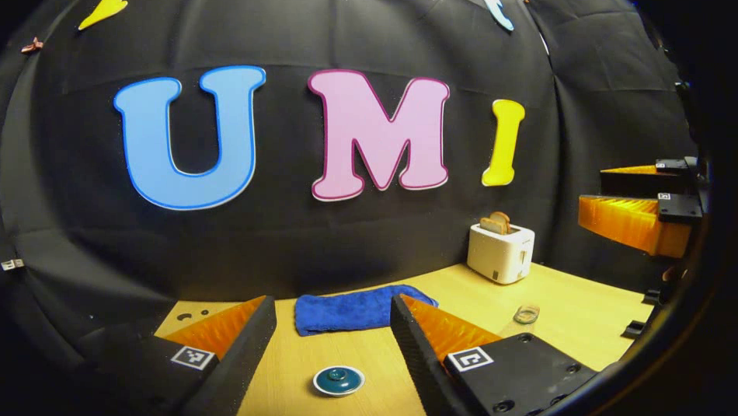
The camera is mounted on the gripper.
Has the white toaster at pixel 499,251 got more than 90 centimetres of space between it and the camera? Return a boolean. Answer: false
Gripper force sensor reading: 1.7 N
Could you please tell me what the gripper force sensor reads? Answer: The gripper force sensor reads 1.7 N.
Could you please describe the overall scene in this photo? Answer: A light wooden table stands in front of a black fabric backdrop decorated with large colourful letters. Several household items rest on the table, including a toaster and a blue cloth. Black gripper fingers with orange inner surfaces reach in from the bottom of the view, and another gripper is visible at the right.
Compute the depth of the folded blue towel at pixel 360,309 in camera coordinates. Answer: 60.9 centimetres
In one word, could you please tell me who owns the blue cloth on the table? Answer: Unknown
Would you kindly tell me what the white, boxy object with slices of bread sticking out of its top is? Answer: A toaster
